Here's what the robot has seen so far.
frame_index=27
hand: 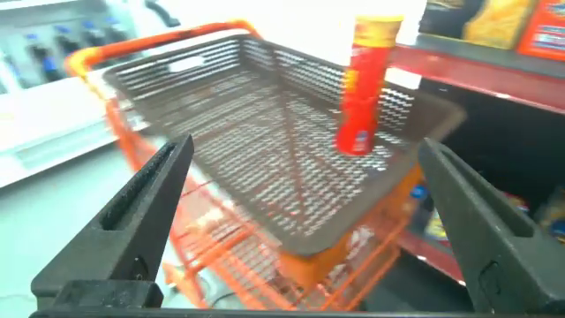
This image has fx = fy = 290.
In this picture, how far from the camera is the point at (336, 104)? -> ~23 in
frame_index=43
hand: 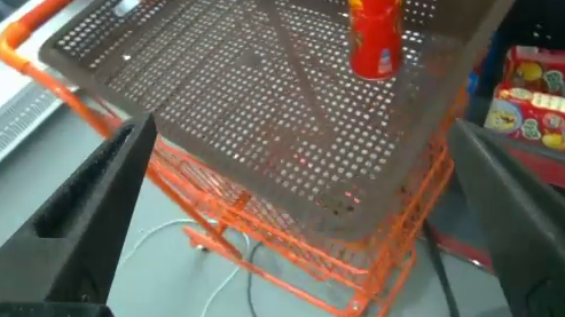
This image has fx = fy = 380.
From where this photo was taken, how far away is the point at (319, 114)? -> ~18 in
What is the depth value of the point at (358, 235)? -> ~12 in
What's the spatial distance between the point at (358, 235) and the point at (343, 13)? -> ~14 in
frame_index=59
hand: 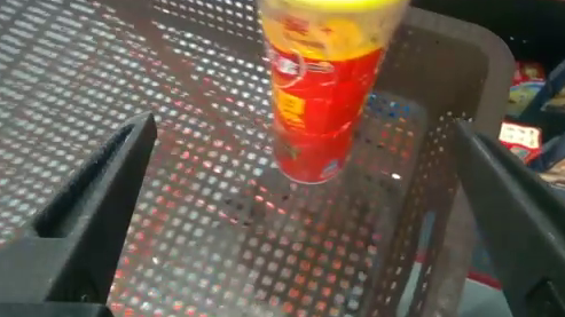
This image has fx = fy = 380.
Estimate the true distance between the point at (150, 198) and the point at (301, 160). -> ~5 in
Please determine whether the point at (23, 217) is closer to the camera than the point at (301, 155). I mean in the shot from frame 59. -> No
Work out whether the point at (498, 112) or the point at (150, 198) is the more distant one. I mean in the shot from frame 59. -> The point at (150, 198)
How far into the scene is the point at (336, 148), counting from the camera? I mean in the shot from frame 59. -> ~10 in
